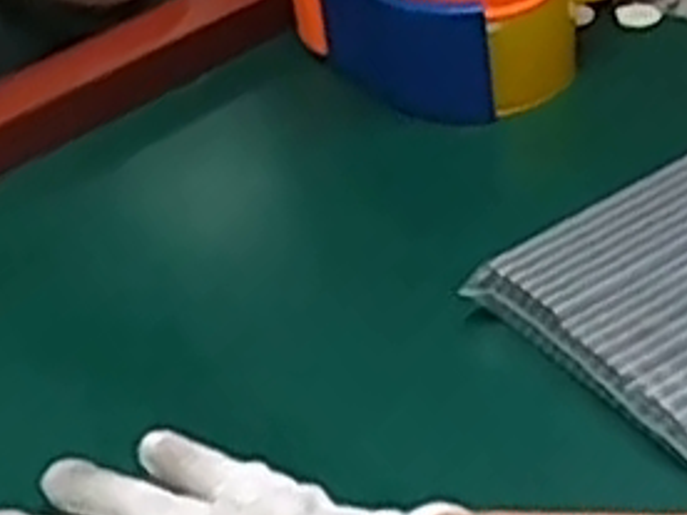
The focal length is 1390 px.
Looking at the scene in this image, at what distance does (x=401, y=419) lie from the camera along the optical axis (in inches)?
20.06

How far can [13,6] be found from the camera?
740 millimetres

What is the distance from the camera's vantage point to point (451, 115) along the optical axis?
2.147ft

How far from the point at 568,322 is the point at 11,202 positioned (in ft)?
0.890

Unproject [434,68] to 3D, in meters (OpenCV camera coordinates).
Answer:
(0.042, -0.088, 0.642)

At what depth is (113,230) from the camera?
60.0 cm

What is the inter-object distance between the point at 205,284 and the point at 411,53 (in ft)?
0.508

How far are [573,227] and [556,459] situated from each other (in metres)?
0.098

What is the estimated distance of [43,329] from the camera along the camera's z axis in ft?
1.812

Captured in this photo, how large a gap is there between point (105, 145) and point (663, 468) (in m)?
0.317

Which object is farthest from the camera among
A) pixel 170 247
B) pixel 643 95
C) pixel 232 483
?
pixel 643 95

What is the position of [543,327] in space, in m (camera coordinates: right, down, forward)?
(0.072, 0.025, 0.501)

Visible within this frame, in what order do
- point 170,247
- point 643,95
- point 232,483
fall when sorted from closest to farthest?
point 232,483
point 170,247
point 643,95

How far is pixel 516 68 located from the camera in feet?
2.069

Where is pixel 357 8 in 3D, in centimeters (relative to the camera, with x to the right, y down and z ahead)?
(0.6, -11.8, 65.3)

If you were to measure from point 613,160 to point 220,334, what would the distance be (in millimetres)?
230

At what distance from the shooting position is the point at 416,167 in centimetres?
70.4

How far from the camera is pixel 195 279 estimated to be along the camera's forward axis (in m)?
0.580

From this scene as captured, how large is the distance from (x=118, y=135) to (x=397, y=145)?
143 millimetres

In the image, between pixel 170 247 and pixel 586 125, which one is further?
pixel 586 125

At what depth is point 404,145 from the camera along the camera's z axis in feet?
2.322

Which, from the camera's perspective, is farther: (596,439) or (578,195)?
(578,195)
